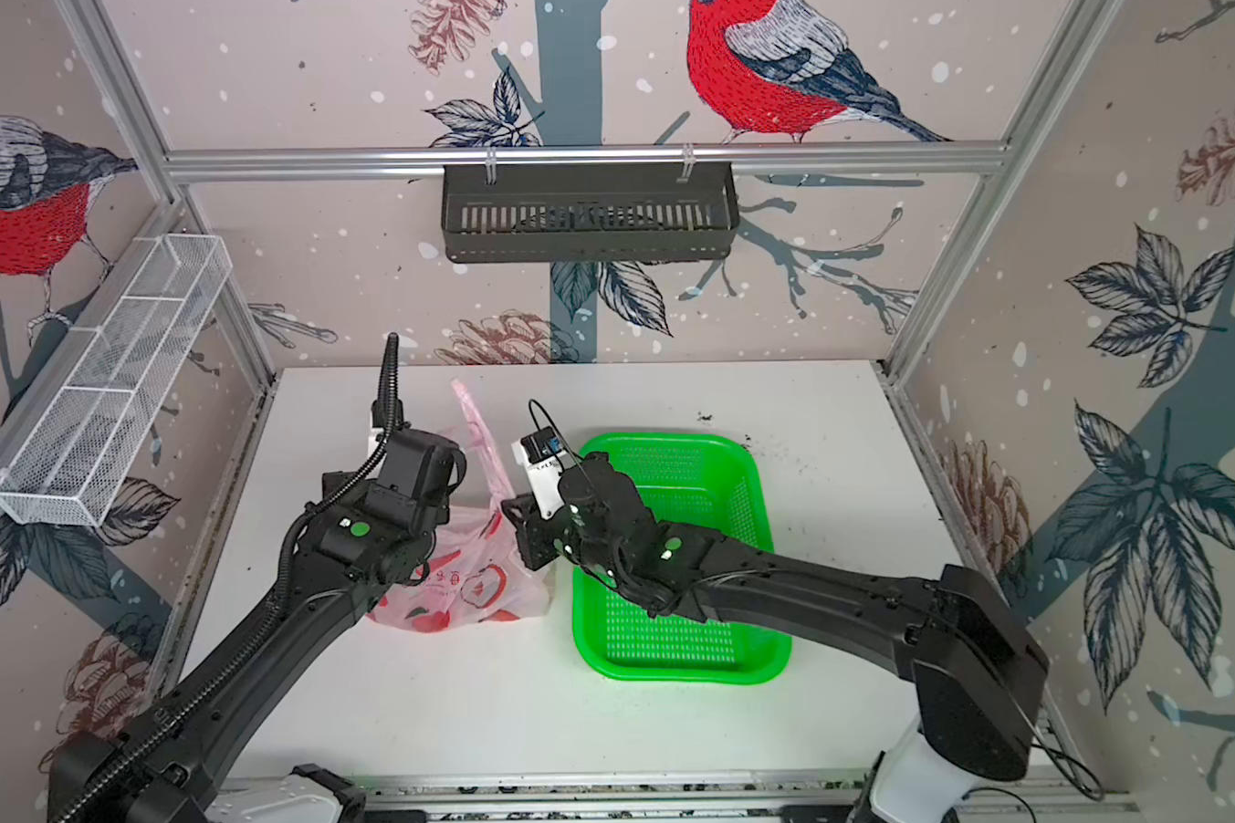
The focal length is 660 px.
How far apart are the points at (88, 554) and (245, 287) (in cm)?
51.8
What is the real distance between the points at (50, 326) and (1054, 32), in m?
1.296
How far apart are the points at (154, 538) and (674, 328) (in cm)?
92.2
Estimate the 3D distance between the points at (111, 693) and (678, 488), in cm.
83.8
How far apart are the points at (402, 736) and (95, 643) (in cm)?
40.1
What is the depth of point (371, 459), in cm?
61.3
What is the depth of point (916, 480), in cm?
109.2
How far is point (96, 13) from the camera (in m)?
0.805
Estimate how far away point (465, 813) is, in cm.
77.7
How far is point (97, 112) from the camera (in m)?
0.868
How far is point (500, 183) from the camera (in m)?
0.979
